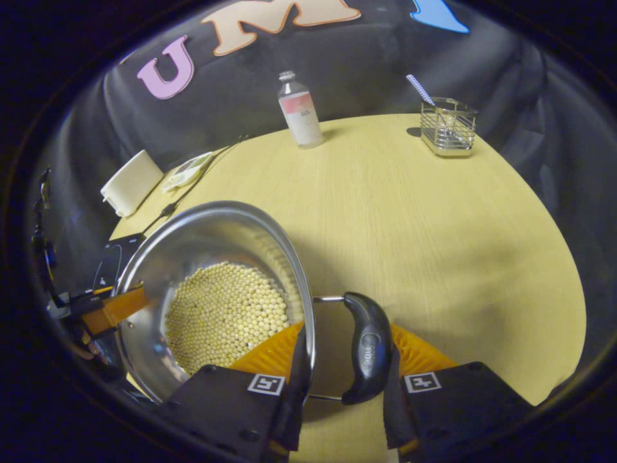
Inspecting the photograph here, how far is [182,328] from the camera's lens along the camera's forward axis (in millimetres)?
183

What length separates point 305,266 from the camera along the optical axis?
8.63 inches

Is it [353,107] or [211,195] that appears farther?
[353,107]

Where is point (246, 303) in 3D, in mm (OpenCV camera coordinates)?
(-64, 80, 185)

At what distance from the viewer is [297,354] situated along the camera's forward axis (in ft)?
0.297

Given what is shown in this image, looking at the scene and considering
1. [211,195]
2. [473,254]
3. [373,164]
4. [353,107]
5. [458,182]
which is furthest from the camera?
[353,107]

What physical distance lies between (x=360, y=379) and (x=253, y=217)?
15.4cm

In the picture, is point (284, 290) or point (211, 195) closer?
point (284, 290)

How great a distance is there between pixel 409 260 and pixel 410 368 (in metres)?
0.141

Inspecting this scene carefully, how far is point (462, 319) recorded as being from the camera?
131 millimetres

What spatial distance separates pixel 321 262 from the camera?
0.217 meters

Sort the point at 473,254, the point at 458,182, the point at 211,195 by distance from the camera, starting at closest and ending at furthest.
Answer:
1. the point at 473,254
2. the point at 458,182
3. the point at 211,195

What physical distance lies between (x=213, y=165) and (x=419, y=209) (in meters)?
0.509

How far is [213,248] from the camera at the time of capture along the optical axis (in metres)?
0.219

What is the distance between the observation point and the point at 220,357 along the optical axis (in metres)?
0.155

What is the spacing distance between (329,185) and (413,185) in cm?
12.3

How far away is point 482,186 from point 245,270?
0.348 m

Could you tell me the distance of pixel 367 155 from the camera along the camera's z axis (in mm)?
327

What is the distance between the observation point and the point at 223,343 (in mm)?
164

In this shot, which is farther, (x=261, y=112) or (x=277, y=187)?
(x=261, y=112)

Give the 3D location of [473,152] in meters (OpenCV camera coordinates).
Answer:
(0.307, -0.180, 0.269)

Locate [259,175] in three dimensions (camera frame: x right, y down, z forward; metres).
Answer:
(-0.095, -0.119, 0.370)

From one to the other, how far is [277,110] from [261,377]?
616 mm
